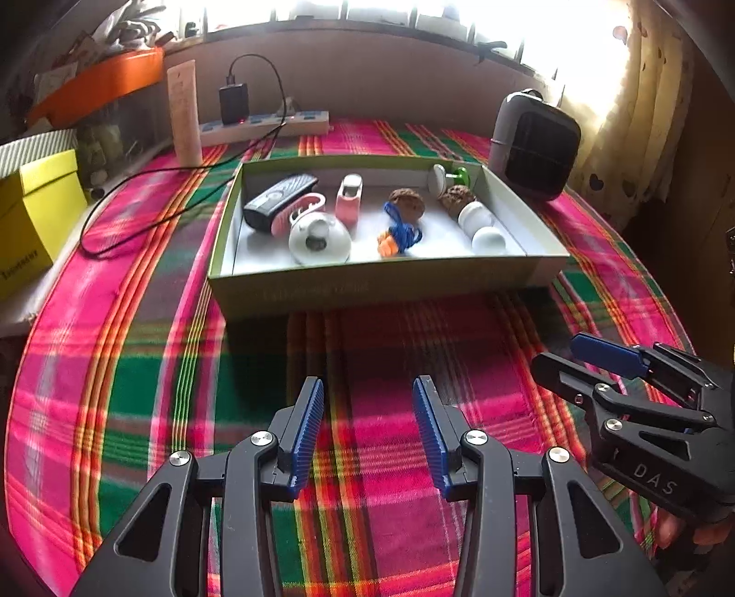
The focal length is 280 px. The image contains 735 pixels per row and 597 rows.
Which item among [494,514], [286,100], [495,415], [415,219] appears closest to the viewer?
[494,514]

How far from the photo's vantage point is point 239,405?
0.121m

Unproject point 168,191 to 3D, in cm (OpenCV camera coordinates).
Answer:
(-22.2, -13.5, 23.8)

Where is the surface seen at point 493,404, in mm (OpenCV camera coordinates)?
(67, 49, 135)

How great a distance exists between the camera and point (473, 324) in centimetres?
16.5

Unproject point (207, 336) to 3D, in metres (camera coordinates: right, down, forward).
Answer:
(-0.090, 0.014, 0.141)

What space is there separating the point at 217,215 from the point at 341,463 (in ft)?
0.708

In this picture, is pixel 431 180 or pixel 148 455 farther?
pixel 431 180

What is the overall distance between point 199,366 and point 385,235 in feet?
0.468

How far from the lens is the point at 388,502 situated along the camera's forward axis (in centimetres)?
10.2

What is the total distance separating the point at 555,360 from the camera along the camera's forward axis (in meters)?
0.119

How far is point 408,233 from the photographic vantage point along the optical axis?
0.610ft

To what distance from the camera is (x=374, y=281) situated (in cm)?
14.8

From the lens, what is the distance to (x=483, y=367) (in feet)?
0.487

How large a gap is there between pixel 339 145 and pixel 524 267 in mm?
293

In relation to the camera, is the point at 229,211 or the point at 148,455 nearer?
the point at 148,455

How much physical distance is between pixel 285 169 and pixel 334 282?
0.477 feet

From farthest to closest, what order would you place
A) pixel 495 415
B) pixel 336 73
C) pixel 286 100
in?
pixel 336 73 > pixel 286 100 > pixel 495 415

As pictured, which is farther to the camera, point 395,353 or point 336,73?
point 336,73

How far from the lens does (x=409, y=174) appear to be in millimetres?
249

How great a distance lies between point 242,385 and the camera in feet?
0.418

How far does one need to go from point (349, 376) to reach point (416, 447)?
4.7cm

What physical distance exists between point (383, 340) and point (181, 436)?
0.118 metres
